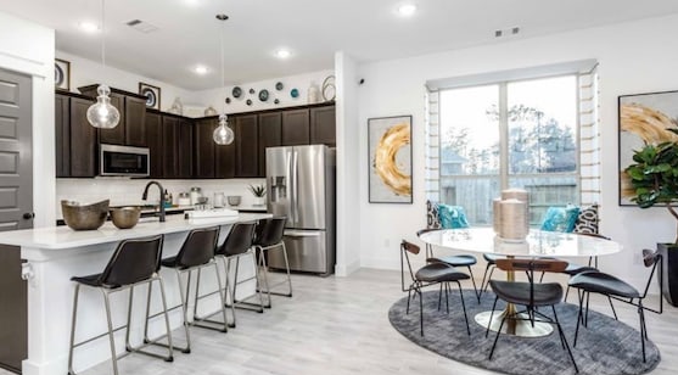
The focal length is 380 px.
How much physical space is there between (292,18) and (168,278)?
288cm

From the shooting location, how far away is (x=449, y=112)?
5.52 meters

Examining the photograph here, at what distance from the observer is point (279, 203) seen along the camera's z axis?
212 inches

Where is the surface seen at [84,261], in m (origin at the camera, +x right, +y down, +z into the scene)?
(-1.70, 0.49, 2.48)

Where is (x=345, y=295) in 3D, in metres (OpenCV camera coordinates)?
(0.06, 1.19, 4.22)

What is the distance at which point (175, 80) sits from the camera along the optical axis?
6.24 metres

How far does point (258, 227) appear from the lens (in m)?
3.94

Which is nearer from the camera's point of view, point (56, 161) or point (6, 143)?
point (6, 143)

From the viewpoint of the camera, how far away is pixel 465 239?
319 centimetres

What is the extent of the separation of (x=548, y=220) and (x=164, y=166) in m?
5.31

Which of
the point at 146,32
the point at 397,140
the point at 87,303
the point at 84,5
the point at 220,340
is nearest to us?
the point at 87,303

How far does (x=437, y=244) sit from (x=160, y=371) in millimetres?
2145

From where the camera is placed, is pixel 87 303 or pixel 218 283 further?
pixel 218 283

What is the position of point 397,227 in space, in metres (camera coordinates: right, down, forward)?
(0.82, 0.56, 5.48)

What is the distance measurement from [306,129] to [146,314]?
3.45 meters

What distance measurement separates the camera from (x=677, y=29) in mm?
4279

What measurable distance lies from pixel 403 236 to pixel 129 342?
12.0ft

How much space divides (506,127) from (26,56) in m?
5.64

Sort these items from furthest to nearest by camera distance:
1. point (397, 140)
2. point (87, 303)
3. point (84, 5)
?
point (397, 140) > point (84, 5) > point (87, 303)

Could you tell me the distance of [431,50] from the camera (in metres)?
5.20

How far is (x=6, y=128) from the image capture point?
3.66m

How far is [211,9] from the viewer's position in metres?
3.78

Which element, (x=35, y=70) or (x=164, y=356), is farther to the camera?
(x=35, y=70)
